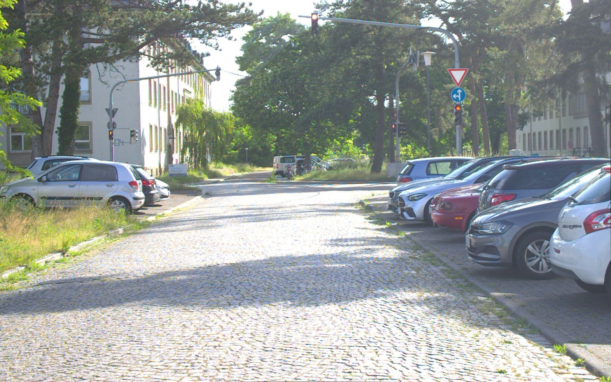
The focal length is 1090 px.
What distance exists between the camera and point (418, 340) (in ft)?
29.5

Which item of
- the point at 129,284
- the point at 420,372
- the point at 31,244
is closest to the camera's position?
the point at 420,372

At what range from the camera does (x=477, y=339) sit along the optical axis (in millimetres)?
9234

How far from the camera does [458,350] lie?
28.3 feet

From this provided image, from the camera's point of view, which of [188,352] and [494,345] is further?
[494,345]

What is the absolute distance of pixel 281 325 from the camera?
9771 mm

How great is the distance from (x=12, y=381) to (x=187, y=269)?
289 inches

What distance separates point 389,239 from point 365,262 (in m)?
4.64

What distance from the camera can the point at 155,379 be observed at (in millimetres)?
7411

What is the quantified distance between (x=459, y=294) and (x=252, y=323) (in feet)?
11.3

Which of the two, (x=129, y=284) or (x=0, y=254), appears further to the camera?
(x=0, y=254)

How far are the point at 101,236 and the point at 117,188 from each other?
6861mm

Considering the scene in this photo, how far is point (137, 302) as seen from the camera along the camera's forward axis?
11.5 m

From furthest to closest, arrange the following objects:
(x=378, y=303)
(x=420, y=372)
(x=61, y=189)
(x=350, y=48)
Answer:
(x=350, y=48), (x=61, y=189), (x=378, y=303), (x=420, y=372)

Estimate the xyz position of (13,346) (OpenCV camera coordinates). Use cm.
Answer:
(-240, 131, 901)

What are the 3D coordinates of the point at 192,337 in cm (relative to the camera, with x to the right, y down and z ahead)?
(-93, 125, 914)

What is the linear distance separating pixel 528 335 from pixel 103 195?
19755 mm

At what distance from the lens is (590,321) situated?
34.2 ft

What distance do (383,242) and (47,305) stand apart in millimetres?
9175

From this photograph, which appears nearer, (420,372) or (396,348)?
(420,372)

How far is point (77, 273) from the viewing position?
1499cm

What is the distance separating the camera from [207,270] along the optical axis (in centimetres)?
1471

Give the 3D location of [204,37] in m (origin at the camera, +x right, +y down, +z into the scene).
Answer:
(-4.16, -6.26, 45.83)
